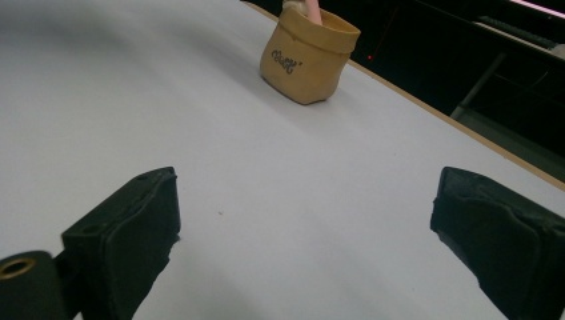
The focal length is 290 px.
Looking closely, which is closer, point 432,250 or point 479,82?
point 432,250

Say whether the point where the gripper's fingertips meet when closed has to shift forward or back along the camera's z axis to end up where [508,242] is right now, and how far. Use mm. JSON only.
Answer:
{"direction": "back", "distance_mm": 49}

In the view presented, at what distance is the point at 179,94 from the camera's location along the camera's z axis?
0.243 m

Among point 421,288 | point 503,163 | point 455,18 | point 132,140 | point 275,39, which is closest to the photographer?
point 421,288

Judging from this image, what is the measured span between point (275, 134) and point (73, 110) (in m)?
0.141

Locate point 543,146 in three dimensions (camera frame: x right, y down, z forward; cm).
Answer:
(123.5, -6.5, 136.1)

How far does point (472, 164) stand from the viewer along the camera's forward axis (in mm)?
307

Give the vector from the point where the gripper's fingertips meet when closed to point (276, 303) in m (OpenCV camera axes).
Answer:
(-0.011, 0.058, 0.018)

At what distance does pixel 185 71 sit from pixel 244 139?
4.30 inches

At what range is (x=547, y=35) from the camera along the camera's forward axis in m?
1.181

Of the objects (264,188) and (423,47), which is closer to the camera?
(264,188)

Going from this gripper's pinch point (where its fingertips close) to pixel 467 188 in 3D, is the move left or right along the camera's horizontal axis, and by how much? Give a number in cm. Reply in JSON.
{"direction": "right", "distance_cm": 4.1}

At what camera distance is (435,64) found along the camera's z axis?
1532 mm

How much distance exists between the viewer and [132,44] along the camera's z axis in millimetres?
286

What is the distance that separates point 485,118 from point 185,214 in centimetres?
170.9

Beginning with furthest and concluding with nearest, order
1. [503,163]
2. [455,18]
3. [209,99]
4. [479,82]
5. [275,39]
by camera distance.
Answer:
[479,82], [455,18], [503,163], [275,39], [209,99]

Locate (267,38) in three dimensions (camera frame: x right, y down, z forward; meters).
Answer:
(-0.022, -0.184, 0.436)

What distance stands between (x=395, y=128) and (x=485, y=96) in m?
1.429

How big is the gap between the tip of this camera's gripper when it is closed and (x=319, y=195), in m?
0.088

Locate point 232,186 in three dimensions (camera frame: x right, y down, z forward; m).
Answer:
(-0.031, 0.016, 0.180)

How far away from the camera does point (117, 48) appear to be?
10.67 inches

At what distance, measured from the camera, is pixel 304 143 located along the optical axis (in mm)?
242

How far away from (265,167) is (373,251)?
0.288 feet

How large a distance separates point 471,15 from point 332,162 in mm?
1451

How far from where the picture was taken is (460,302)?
0.162 m

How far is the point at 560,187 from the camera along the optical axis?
373 mm

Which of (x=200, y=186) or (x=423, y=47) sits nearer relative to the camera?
(x=200, y=186)
